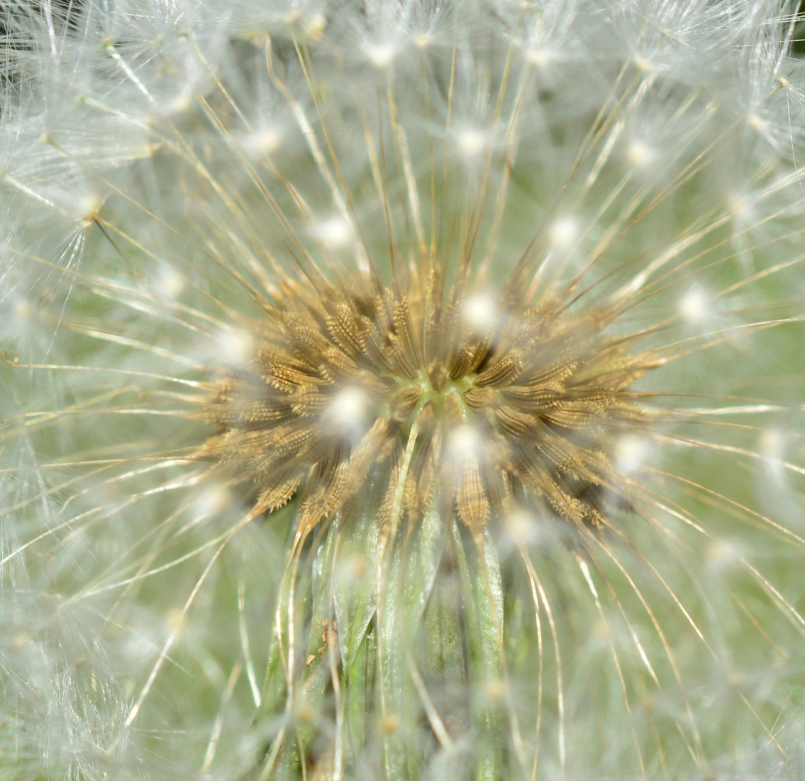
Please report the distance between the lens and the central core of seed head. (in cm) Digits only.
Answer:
4.0
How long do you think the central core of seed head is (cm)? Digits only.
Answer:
1.5
